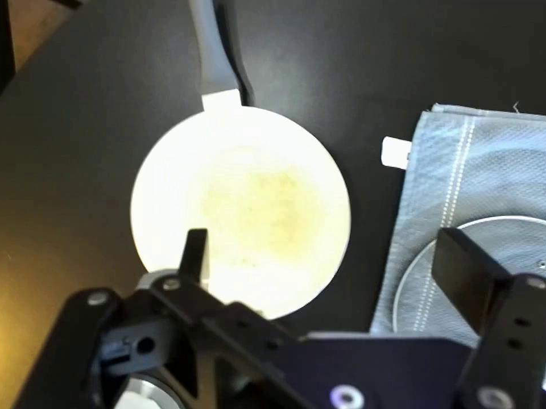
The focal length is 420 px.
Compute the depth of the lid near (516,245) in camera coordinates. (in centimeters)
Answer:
Approximately 54.5 cm.
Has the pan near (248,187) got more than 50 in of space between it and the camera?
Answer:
No.
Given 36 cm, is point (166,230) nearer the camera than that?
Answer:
No.
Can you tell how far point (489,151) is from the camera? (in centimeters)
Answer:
Approximately 53.9 cm.
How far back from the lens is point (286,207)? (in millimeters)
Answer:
Approximately 560 mm.
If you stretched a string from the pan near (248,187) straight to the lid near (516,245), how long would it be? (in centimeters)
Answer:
Approximately 34.6 cm.
